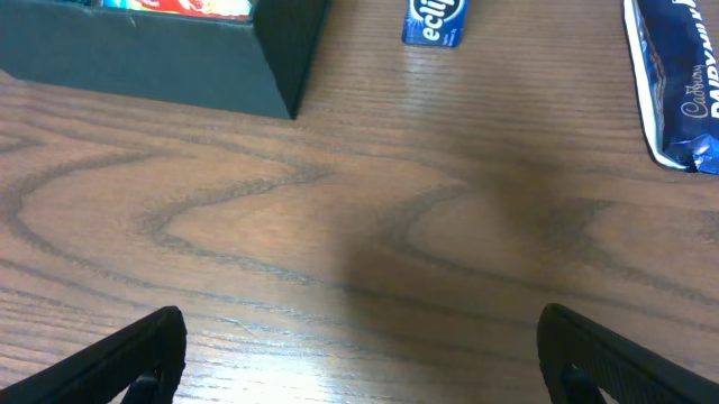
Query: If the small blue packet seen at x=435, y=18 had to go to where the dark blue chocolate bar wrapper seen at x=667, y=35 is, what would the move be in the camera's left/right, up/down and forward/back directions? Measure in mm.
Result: right: 135 / down: 15 / back: 11
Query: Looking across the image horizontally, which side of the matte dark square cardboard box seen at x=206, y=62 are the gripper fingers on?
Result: right
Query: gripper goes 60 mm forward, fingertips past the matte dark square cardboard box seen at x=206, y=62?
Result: nope
